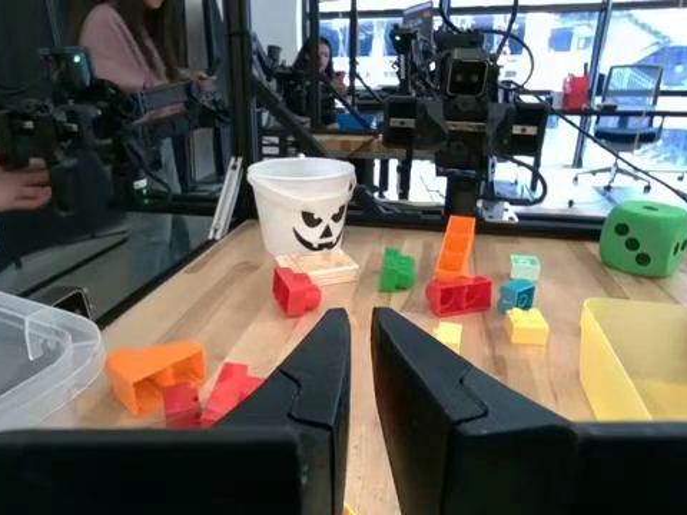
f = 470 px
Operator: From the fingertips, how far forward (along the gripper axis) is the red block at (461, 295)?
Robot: 13.6 inches
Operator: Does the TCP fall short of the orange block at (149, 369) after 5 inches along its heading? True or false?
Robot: True
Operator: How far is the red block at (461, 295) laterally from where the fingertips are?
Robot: 5.2 inches right
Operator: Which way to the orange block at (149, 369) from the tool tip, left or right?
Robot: Left
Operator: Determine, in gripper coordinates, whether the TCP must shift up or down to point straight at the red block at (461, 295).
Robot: Down
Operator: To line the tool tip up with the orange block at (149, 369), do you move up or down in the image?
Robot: Down
